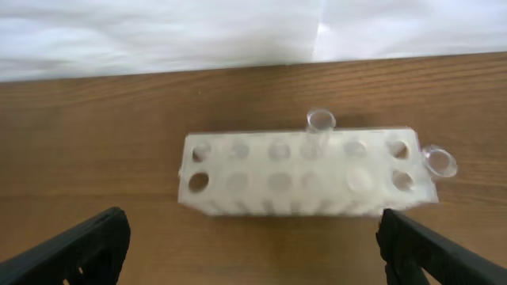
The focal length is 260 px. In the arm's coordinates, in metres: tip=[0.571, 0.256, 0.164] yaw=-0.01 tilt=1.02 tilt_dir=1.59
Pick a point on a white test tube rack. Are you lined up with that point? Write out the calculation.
White test tube rack: at (305, 182)
Spot straight below the gripper: (276, 246)
Gap right in the picture: about 0.026 m
Gap up in the picture: about 0.040 m
Picture right, in the arm's axes = (cos(yaw), sin(yaw)) = (cos(-0.01), sin(-0.01)) = (1.000, -0.010)
Picture up, in the arm's axes = (-sin(yaw), cos(yaw)) = (0.010, 1.000)
Move = gap right * picture right + gap up * picture up = 0.026 * (1.000, -0.010) + 0.040 * (0.010, 1.000) = (0.026, 0.040) m
New position = tip + move = (0.571, 0.256) + (0.026, 0.040) = (0.597, 0.296) m
Distance to move = sqrt(0.026^2 + 0.040^2) = 0.048 m
Lined up (within 0.02 m)? 0.048 >= 0.02, so no
